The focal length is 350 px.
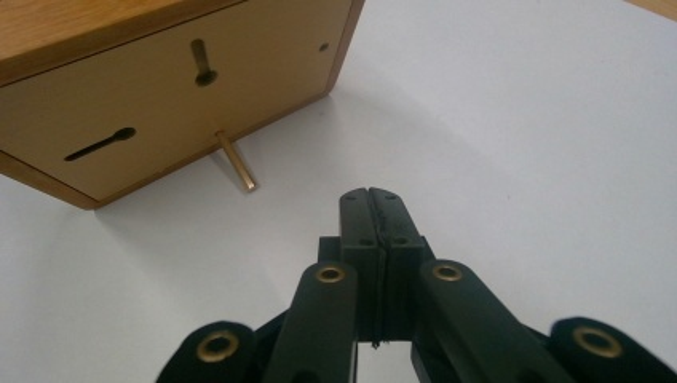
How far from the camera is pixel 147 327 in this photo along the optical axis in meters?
0.160

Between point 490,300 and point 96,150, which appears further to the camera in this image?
point 96,150

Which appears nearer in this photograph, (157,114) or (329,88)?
(157,114)

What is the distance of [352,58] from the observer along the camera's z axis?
0.905 ft

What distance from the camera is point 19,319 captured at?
0.164 metres

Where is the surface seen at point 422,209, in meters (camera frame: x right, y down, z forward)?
(0.047, 0.010, 0.193)

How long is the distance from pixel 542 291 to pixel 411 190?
82 millimetres

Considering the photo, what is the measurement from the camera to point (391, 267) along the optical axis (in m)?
0.076

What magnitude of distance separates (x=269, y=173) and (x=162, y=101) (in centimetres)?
7.4

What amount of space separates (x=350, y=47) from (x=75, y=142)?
0.209 meters

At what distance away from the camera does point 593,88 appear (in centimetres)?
25.0

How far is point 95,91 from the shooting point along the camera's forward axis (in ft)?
0.425

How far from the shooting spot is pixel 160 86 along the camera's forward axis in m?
0.147

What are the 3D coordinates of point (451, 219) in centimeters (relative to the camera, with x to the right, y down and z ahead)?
(6.2, 1.5, 18.9)

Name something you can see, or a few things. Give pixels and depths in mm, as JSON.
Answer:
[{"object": "small peg", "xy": [237, 161], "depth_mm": 203}]

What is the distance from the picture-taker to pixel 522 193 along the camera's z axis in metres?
0.198

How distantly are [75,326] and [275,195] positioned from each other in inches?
4.46

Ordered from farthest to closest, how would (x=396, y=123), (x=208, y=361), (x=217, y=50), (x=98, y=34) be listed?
1. (x=396, y=123)
2. (x=217, y=50)
3. (x=98, y=34)
4. (x=208, y=361)
